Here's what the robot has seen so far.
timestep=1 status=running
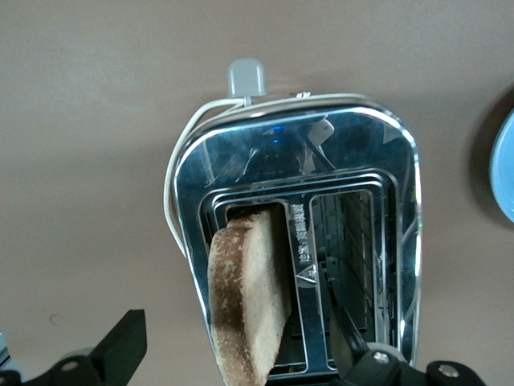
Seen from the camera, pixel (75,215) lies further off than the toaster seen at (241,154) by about 21.9 cm.
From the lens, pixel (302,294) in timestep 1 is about 21.3 cm away.
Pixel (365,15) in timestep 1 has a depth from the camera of 31.5 cm.
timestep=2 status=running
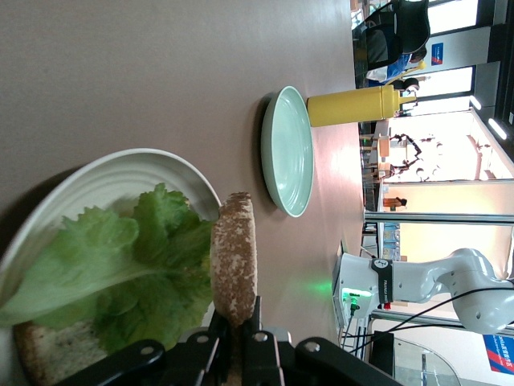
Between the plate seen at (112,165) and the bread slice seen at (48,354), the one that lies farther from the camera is the plate.
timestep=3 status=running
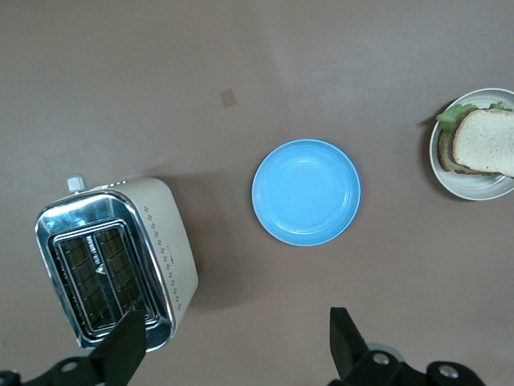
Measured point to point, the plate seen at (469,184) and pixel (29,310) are 91.5 cm apart.
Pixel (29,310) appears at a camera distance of 64.3 cm.
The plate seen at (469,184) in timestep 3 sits 58.1 cm from the camera.
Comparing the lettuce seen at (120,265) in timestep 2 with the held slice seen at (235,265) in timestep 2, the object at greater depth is the lettuce.
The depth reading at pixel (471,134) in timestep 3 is 52.5 cm.
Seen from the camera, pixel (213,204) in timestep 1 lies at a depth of 19.2 cm.
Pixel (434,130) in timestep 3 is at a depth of 55.9 cm.
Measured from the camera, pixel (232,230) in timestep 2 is 14.4 cm away.
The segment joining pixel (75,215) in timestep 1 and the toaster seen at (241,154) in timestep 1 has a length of 31.9 cm.
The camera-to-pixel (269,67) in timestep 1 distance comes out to 33.5 cm.
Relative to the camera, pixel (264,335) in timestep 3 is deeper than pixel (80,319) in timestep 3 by 20.4 cm.
